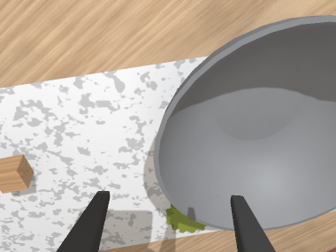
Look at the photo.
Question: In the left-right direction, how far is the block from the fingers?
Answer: 11.7 centimetres to the left

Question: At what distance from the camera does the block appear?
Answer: 22.3 centimetres

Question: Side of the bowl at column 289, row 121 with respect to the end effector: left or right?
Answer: right

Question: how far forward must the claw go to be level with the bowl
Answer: 11.5 centimetres

